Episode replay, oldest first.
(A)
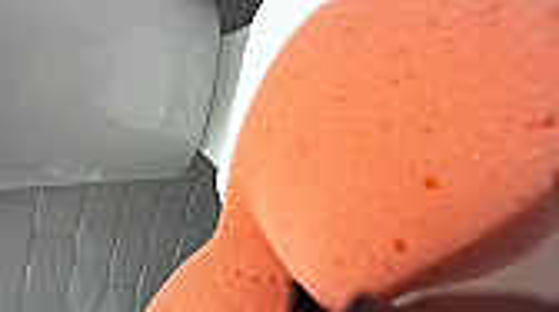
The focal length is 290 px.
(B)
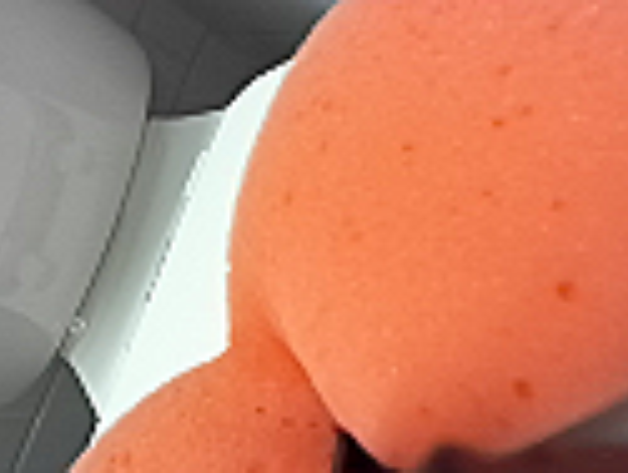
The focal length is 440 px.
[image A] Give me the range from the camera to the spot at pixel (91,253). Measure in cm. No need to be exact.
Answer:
67
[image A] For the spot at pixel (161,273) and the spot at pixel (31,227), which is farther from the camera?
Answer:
spot at pixel (161,273)
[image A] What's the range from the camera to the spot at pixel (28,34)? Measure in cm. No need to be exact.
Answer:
34
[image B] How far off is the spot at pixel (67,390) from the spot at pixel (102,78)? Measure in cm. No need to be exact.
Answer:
44
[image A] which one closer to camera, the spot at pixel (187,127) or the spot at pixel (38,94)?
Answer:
spot at pixel (38,94)
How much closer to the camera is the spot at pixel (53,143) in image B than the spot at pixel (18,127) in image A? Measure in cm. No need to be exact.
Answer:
6
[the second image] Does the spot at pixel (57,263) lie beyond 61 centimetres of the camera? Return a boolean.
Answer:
False
